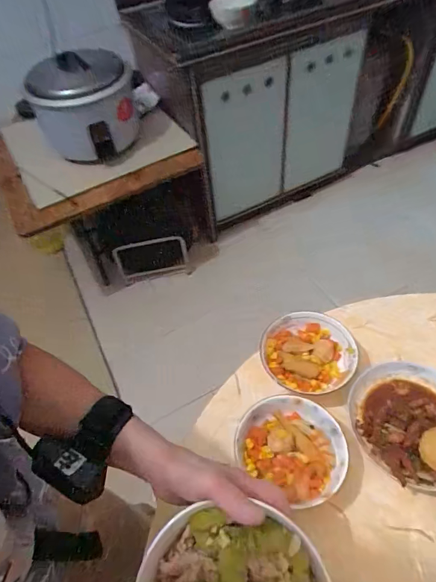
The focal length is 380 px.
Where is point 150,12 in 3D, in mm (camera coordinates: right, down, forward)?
(-229, -949, 1287)

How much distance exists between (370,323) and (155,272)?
1.230 metres

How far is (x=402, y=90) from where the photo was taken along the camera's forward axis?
2.062m

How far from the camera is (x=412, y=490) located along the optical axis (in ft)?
1.565

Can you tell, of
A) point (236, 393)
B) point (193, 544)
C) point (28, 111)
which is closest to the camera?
point (193, 544)

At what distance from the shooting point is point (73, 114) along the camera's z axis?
125.6 cm

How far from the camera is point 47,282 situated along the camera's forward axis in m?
1.732

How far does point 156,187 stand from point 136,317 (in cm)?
81.1

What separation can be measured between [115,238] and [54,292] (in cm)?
41.7

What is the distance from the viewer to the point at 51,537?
0.398 metres

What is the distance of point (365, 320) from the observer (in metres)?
0.659

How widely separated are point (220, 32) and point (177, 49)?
0.927 ft

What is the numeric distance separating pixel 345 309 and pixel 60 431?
0.508 meters

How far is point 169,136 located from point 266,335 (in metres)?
0.971

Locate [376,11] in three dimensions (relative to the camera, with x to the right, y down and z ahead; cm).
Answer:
(66.7, -118.0, 159.1)

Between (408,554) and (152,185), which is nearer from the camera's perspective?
(408,554)

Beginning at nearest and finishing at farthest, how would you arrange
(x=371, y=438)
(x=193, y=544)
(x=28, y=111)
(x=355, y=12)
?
(x=193, y=544) → (x=371, y=438) → (x=28, y=111) → (x=355, y=12)

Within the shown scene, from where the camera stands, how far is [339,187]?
2129 millimetres

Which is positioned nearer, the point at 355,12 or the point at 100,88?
the point at 100,88

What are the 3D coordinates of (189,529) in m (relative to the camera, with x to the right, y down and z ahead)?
(-0.024, 0.204, 0.322)

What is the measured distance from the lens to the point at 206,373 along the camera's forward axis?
1.698 meters

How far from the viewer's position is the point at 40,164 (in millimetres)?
1452

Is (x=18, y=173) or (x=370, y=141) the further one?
(x=370, y=141)
